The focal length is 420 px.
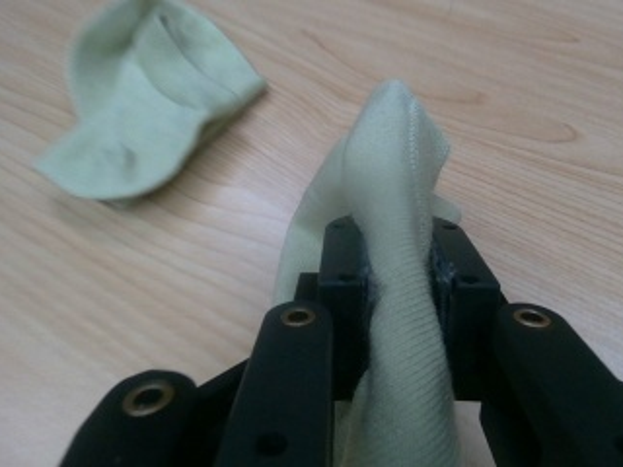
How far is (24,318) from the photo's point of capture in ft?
0.490

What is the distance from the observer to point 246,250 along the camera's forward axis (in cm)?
15.4

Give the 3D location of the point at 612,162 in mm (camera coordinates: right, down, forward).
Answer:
(120, -28, 158)

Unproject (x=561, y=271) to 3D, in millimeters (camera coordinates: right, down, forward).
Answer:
(86, 13, 138)

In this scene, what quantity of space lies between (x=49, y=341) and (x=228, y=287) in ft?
0.194

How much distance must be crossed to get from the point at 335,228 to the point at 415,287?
0.024 meters

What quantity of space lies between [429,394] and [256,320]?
7.8 cm

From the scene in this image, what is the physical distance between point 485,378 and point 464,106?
0.141 m

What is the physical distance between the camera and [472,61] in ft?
0.642

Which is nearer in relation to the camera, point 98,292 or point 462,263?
point 462,263

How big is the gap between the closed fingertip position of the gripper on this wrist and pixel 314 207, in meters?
0.026

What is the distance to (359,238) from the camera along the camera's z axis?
9.3cm

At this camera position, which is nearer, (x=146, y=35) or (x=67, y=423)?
(x=67, y=423)

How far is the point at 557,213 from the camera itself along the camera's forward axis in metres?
0.149

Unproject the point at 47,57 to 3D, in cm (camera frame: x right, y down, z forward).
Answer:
(-13.2, -8.8, 22.3)

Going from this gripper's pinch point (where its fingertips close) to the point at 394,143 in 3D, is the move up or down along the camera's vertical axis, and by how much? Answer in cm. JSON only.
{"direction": "up", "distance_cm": 2.7}

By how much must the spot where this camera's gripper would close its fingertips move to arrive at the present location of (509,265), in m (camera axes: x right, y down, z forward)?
(0.050, 0.005, 0.030)

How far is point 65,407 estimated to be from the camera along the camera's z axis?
13.3 centimetres

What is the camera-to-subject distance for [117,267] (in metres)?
0.156

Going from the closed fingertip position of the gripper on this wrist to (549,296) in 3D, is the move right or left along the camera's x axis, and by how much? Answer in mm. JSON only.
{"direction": "right", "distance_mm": 60}

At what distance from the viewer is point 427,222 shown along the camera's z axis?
9.4cm

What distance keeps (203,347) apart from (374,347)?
0.076 m

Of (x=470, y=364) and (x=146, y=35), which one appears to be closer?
(x=470, y=364)

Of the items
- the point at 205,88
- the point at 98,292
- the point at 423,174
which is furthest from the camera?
the point at 205,88

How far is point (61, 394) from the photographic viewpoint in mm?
135

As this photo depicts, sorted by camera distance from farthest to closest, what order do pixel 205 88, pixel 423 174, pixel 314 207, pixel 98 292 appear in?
pixel 205 88
pixel 98 292
pixel 314 207
pixel 423 174

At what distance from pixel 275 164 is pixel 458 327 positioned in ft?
0.381
